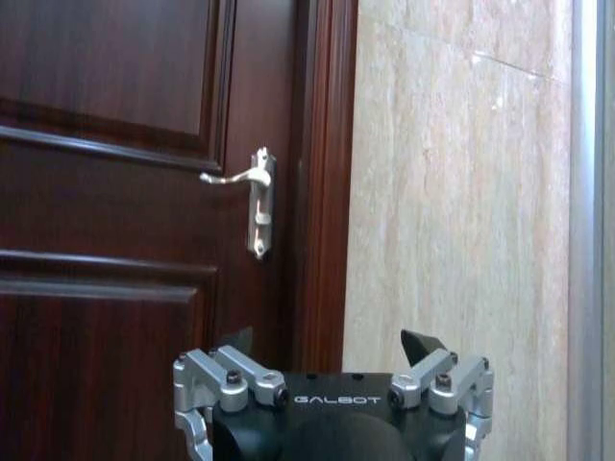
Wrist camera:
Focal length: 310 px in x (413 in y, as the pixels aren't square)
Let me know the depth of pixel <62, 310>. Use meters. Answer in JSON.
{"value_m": 0.460}
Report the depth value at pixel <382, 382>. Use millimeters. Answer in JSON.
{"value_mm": 134}
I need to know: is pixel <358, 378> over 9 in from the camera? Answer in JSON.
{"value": false}
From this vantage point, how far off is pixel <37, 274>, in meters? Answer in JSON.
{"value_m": 0.451}
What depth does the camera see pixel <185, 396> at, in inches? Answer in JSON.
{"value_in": 6.0}
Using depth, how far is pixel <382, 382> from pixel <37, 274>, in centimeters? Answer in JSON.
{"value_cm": 54.4}
